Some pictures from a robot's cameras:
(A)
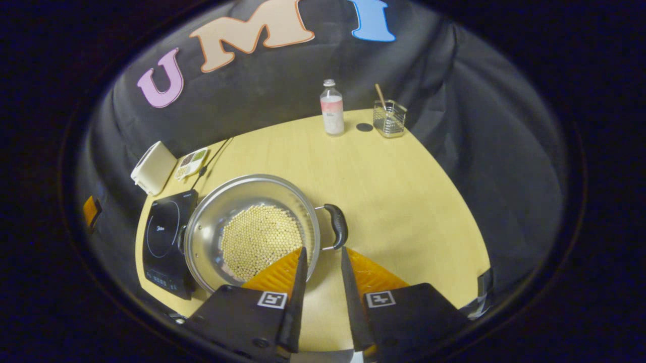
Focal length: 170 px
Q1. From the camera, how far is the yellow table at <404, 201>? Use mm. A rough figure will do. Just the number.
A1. 319

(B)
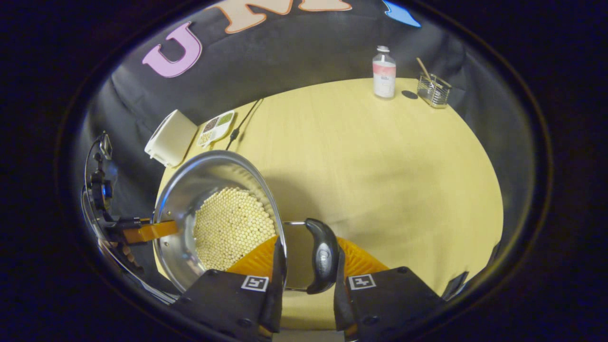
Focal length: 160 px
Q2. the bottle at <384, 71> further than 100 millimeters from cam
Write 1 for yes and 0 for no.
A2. 1

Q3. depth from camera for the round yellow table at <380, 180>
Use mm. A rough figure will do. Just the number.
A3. 203

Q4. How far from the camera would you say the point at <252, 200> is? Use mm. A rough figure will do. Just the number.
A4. 224

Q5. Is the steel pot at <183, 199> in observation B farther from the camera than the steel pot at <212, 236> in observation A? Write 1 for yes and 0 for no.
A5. 0

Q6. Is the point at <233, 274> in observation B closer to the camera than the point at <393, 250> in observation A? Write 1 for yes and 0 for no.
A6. 1

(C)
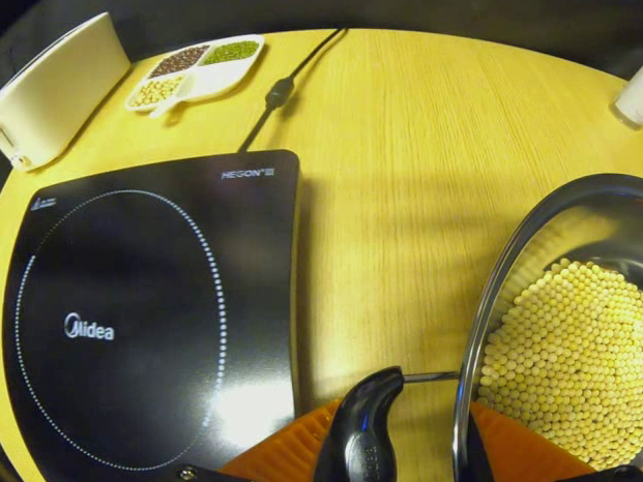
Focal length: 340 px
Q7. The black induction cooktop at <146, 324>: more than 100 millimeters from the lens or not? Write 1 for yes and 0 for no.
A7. 1

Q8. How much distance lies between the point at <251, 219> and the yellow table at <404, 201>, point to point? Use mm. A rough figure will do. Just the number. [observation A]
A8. 342

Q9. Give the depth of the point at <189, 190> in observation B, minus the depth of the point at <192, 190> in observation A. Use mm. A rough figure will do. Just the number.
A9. -121

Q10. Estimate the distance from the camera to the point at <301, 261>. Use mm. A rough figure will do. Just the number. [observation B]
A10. 175

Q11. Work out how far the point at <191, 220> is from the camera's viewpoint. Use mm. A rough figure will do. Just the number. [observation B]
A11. 235

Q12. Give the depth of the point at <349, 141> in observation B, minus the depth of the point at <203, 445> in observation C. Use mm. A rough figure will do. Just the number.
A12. 118

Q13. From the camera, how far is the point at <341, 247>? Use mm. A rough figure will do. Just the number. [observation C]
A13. 228

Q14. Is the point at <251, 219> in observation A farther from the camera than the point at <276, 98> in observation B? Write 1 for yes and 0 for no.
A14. 0

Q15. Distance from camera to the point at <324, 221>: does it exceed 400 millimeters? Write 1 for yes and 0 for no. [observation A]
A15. 0

